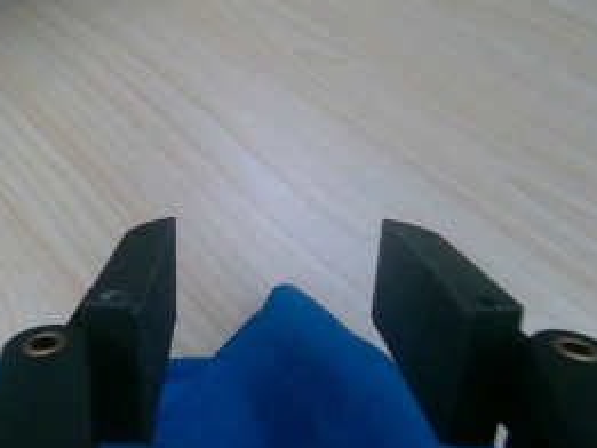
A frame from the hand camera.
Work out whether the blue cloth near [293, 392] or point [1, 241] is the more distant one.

point [1, 241]

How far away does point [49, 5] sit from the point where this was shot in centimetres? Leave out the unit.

22.3

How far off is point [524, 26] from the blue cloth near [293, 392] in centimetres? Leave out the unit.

18.7

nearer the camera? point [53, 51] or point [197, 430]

point [197, 430]

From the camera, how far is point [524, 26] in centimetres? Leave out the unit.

22.8

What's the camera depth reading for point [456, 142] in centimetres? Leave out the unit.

19.4

